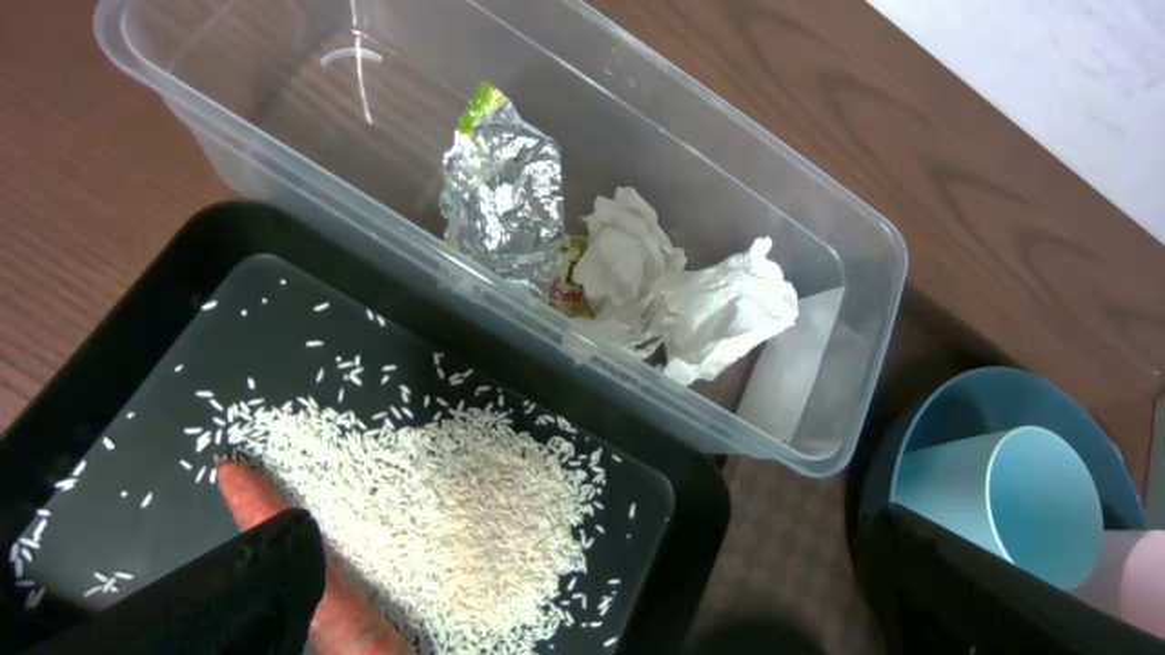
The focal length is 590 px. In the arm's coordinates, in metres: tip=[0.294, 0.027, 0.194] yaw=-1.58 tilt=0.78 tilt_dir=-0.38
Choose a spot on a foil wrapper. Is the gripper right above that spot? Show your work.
Foil wrapper: pixel (503, 157)
Where the gripper would land: (440, 502)
Offset right in the image ≈ 0.014 m
Offset up in the image ≈ 0.161 m
Image right, in the arm's axes = (cos(yaw), sin(yaw)) = (cos(-1.58), sin(-1.58)) = (-0.009, -1.000)
Image up, in the arm's axes = (-sin(yaw), cos(yaw)) = (1.000, -0.009)
Move = offset right * image right + offset up * image up = 0.014 * (-0.009, -1.000) + 0.161 * (1.000, -0.009) = (0.161, -0.015) m
New position = tip + move = (0.294, 0.027) + (0.161, -0.015) = (0.455, 0.012) m
Length of the move = sqrt(0.161^2 + (-0.015)^2) = 0.162 m
Lined up (within 0.02 m)? 0.162 >= 0.02, so no
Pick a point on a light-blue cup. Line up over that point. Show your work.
Light-blue cup: pixel (985, 506)
Where the gripper would land: (440, 502)
Offset right in the image ≈ 0.238 m
Offset up in the image ≈ -0.001 m
Image right, in the arm's axes = (cos(yaw), sin(yaw)) = (cos(-1.58), sin(-1.58)) = (-0.009, -1.000)
Image up, in the arm's axes = (-sin(yaw), cos(yaw)) = (1.000, -0.009)
Move = offset right * image right + offset up * image up = 0.238 * (-0.009, -1.000) + (-0.001) * (1.000, -0.009) = (-0.003, -0.238) m
New position = tip + move = (0.294, 0.027) + (-0.003, -0.238) = (0.291, -0.211) m
Length of the move = sqrt((-0.003)^2 + (-0.238)^2) = 0.238 m
Already lined up (within 0.02 m)? 0.238 >= 0.02, so no
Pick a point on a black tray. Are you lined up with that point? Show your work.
Black tray: pixel (244, 255)
Where the gripper would land: (440, 502)
Offset right in the image ≈ -0.096 m
Offset up in the image ≈ 0.109 m
Image right, in the arm's axes = (cos(yaw), sin(yaw)) = (cos(-1.58), sin(-1.58)) = (-0.009, -1.000)
Image up, in the arm's axes = (-sin(yaw), cos(yaw)) = (1.000, -0.009)
Move = offset right * image right + offset up * image up = -0.096 * (-0.009, -1.000) + 0.109 * (1.000, -0.009) = (0.110, 0.095) m
New position = tip + move = (0.294, 0.027) + (0.110, 0.095) = (0.404, 0.122) m
Length of the move = sqrt(0.110^2 + 0.095^2) = 0.145 m
Lined up (within 0.02 m)? 0.145 >= 0.02, so no
